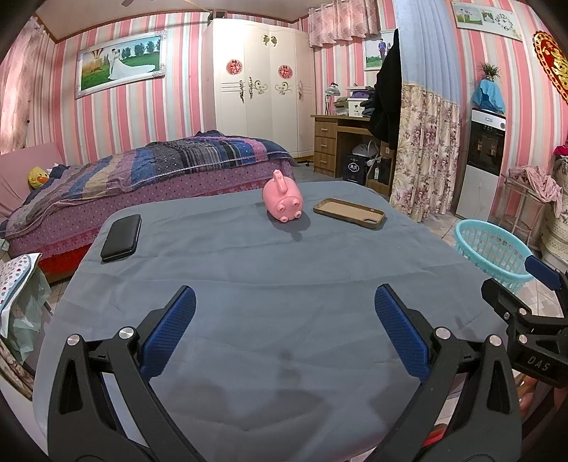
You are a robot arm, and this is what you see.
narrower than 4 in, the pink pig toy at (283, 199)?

yes

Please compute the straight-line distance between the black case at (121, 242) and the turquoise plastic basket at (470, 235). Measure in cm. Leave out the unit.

81.5

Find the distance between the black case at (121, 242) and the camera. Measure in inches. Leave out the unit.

13.5

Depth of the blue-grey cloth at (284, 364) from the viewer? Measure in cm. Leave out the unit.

18.2

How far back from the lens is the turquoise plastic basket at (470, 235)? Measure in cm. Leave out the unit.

42.3

